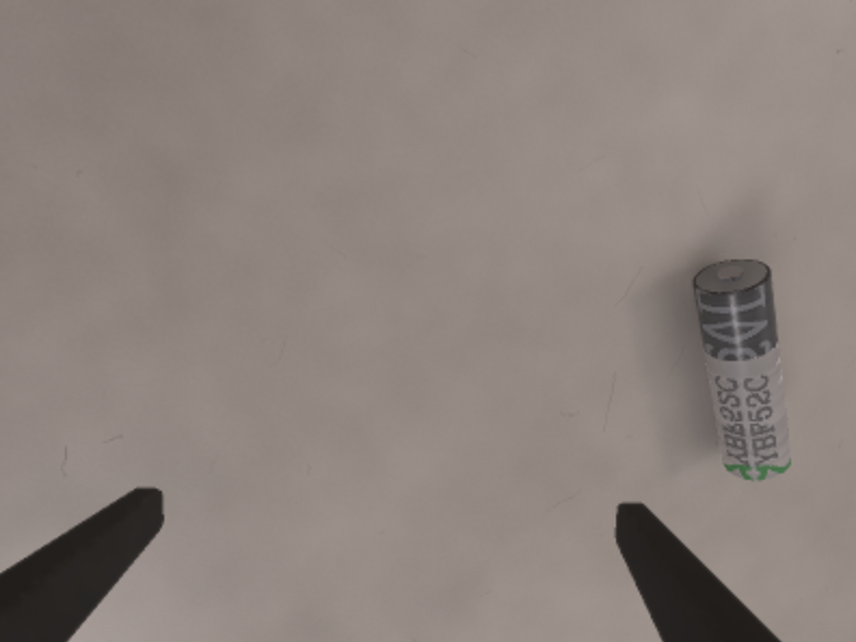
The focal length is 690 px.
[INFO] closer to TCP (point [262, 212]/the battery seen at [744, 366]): point [262, 212]
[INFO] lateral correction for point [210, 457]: left
